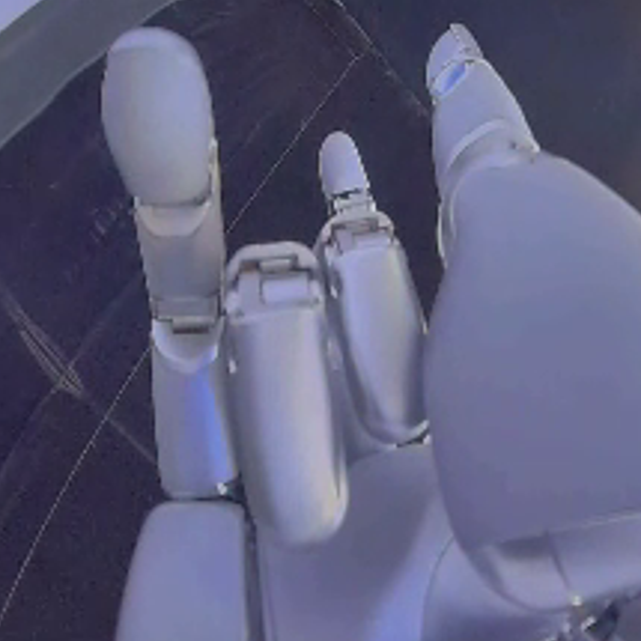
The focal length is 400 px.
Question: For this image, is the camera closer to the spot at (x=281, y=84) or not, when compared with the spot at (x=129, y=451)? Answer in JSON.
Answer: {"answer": false}

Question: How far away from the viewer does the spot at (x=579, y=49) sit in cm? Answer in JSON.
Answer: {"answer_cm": 77.7}

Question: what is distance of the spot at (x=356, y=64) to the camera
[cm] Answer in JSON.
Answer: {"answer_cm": 98.0}

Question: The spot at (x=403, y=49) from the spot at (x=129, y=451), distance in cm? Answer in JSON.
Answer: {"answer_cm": 96.3}

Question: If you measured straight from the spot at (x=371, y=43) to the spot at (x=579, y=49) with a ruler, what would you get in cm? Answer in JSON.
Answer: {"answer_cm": 57.5}

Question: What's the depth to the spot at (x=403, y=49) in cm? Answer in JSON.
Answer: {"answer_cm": 95.2}

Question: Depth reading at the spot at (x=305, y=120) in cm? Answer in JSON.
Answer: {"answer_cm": 90.8}

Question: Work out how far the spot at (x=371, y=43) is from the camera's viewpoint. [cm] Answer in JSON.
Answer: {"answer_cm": 97.6}

